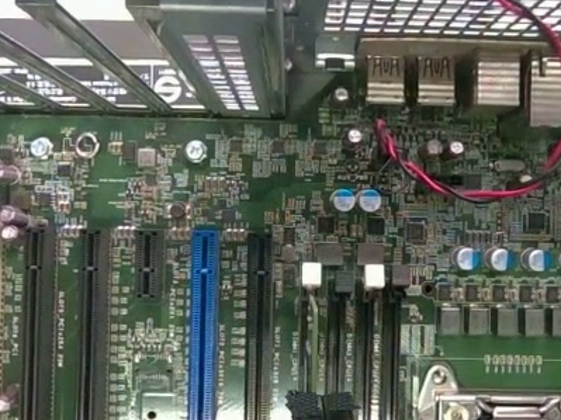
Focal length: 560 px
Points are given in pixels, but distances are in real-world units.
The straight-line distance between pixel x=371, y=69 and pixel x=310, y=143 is 37 millimeters.
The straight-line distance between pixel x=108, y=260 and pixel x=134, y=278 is 12 millimeters.
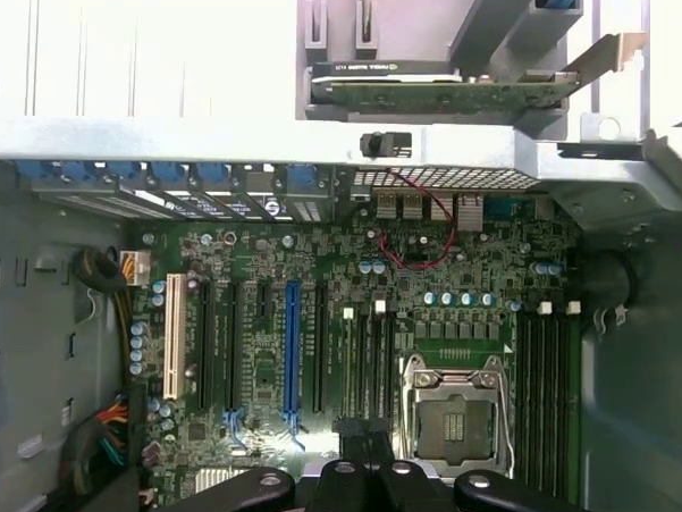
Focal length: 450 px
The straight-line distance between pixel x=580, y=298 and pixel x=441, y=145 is 215 millimeters.
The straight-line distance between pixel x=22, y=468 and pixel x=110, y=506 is 59 millimeters.
